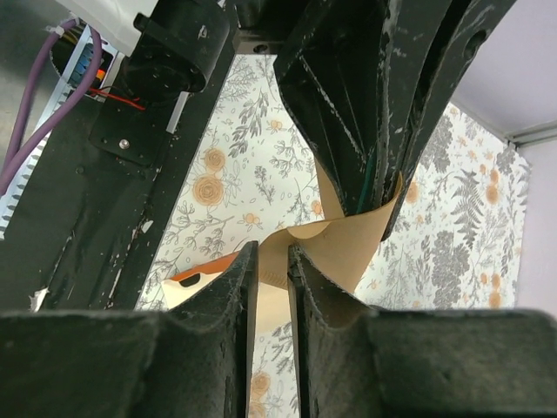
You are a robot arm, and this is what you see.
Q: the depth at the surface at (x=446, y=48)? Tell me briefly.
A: Maybe 4.0 inches.
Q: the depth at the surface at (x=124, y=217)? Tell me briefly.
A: Maybe 14.9 inches.
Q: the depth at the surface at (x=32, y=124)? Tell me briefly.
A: Maybe 13.7 inches.
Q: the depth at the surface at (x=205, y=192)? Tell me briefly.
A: Maybe 16.8 inches.
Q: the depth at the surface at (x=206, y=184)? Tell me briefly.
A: Maybe 16.9 inches.
